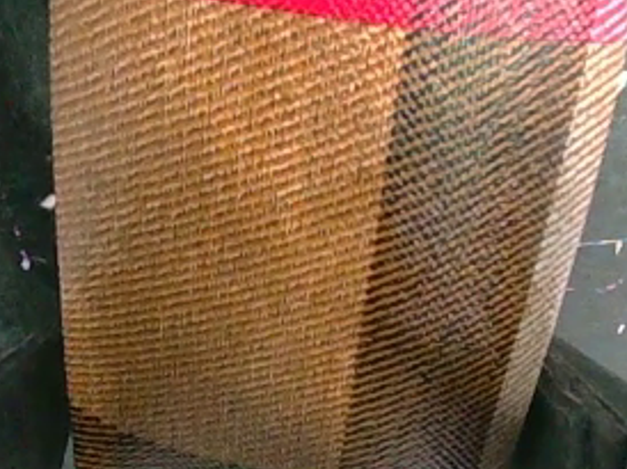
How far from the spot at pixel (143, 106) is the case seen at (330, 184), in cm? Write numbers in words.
two centimetres
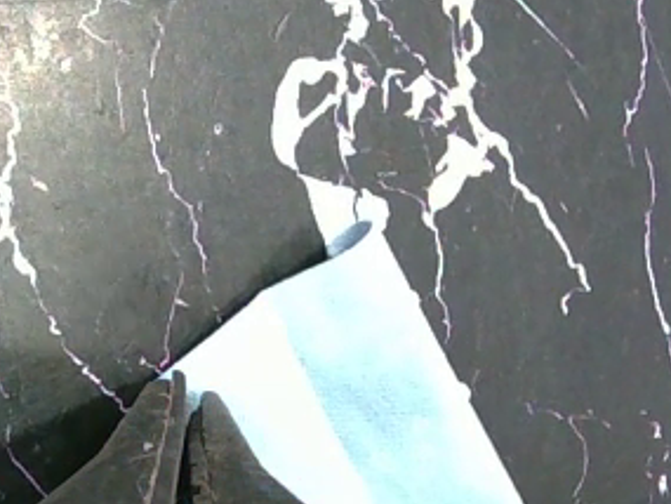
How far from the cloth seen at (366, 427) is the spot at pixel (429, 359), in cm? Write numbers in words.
two centimetres
